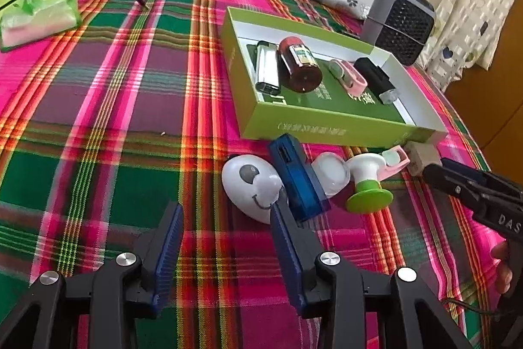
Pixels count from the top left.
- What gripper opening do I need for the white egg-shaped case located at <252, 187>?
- 3.2 centimeters.
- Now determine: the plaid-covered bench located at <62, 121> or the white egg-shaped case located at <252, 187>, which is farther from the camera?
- The plaid-covered bench.
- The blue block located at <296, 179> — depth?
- 14.6 centimeters.
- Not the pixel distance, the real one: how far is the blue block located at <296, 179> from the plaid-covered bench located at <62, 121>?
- 15.5 centimeters.
